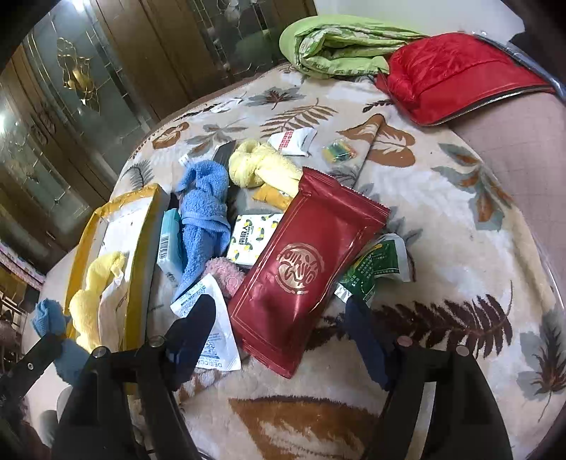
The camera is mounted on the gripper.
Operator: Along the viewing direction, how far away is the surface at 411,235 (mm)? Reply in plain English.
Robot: From where the picture was taken, the surface at 411,235 is about 192 millimetres away.
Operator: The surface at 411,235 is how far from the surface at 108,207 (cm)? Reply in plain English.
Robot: From the surface at 108,207 to the surface at 411,235 it is 46.4 centimetres.
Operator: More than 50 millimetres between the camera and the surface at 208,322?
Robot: yes
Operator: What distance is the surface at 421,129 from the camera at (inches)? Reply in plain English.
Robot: From where the picture was taken, the surface at 421,129 is about 10.6 inches away.
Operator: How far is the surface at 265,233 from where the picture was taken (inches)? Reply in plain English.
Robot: The estimated depth of the surface at 265,233 from the camera is 8.1 inches.
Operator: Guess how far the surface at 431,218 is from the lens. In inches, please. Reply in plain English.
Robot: Relative to the camera, the surface at 431,218 sits at a depth of 7.7 inches.
